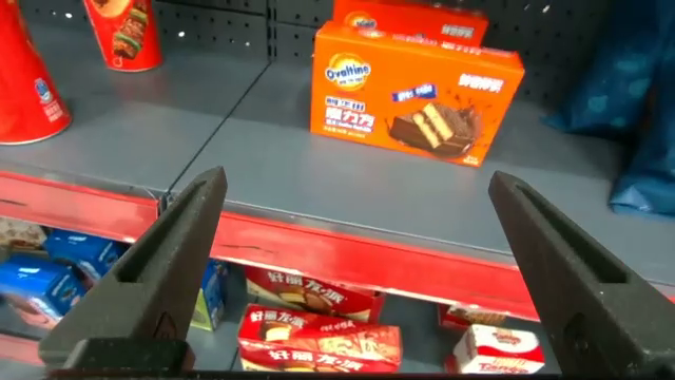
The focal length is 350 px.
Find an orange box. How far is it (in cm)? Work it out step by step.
Location: (413, 93)
Edge pixels: (313, 79), (506, 111)
Size in the image = sqrt((506 - 313)^2 + (111 - 79)^2) = 196 px
Physical size: about 17.0 cm
Distance from the camera = focal length * physical size / size in the image = 350 * 17.0 / 196 = 30.4 cm
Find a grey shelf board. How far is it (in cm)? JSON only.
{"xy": [317, 181], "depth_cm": 30.0}
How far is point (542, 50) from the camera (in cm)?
44.5
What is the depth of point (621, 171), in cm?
35.3
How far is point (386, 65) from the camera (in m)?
0.294
